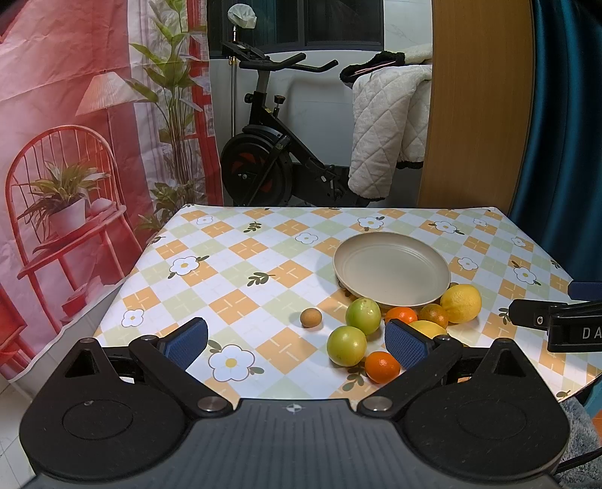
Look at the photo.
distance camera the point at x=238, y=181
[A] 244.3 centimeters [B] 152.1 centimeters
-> B
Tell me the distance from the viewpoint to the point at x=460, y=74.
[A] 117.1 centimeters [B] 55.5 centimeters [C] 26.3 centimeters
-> B
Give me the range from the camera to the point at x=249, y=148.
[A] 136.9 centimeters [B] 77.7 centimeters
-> A
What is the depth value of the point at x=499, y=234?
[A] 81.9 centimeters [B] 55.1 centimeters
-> B
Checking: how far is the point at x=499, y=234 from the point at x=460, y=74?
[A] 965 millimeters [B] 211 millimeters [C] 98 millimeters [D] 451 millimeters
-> D
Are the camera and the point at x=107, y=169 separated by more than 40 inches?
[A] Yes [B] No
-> B
